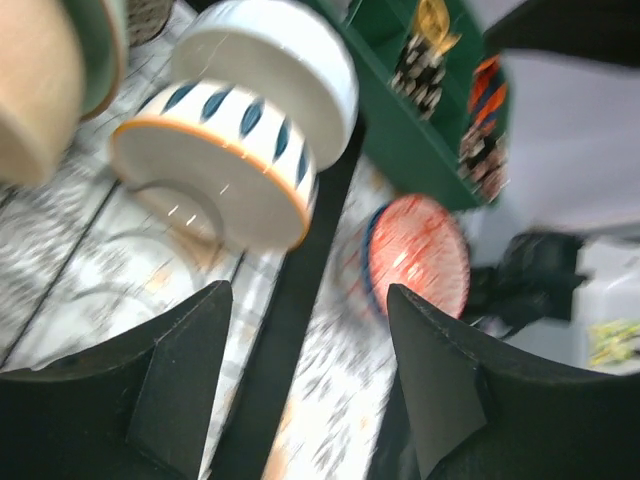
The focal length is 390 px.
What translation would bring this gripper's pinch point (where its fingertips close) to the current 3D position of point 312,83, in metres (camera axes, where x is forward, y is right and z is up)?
(0.053, 0.002, 0.101)

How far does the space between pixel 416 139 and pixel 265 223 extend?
0.663ft

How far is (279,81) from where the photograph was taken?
0.20 meters

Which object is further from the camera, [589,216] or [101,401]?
[589,216]

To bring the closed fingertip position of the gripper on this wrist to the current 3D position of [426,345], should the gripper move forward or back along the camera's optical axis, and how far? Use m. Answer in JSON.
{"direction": "back", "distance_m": 0.048}

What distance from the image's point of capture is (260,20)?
19.3 centimetres

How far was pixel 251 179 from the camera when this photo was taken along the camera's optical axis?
18.0cm

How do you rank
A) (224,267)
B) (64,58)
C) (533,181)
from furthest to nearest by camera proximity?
(533,181) → (224,267) → (64,58)

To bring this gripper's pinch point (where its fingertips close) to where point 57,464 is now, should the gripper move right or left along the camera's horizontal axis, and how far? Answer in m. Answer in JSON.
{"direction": "left", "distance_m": 0.036}

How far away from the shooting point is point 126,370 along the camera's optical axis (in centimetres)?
7.0

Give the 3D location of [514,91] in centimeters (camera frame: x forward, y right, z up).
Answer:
(53.8, 28.1, 21.1)

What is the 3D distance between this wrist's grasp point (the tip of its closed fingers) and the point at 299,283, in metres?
0.12

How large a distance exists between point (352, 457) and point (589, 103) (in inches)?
20.84

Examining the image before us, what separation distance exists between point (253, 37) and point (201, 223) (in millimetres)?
110

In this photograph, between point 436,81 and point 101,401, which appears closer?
point 101,401

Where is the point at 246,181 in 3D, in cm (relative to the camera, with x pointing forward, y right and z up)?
(18.3, -3.1, 2.9)

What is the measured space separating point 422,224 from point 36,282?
294 mm

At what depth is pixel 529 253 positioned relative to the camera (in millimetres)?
374

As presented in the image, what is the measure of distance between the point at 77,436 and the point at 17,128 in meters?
0.11

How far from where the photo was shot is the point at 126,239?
9.56 inches

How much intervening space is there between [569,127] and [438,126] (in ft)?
0.77

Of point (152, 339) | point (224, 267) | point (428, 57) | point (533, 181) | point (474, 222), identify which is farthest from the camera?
point (533, 181)

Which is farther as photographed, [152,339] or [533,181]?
[533,181]

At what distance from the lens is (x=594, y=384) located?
0.136 feet

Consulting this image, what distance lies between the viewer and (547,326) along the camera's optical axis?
67.9 cm

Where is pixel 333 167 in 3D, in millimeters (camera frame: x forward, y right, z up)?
(312, 17, 60)

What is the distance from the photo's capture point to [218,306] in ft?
0.43
